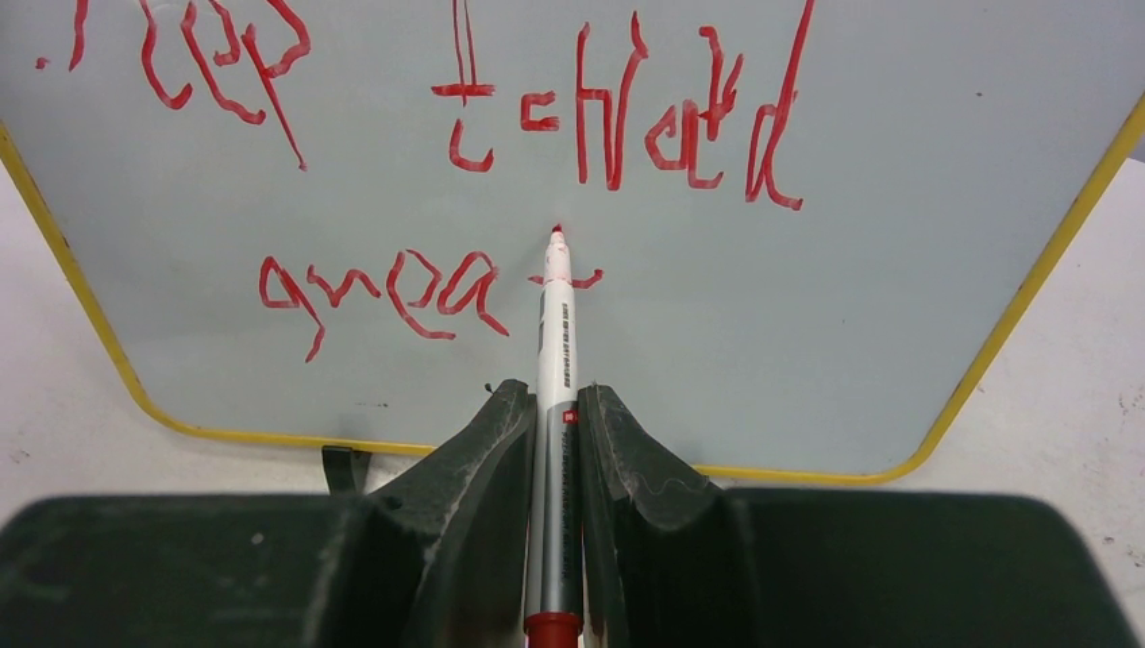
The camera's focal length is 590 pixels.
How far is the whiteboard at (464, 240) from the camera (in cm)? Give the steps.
Physical size: about 35.4 cm
Endpoints: (49, 240), (1067, 240)
Size in the image = 1067 - 49 = 1018 px
Distance from the camera = focal length * physical size / size in the image = 590 * 35.4 / 1018 = 20.5 cm
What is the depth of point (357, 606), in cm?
3.3
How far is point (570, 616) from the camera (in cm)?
9.5
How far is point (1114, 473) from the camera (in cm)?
29.8
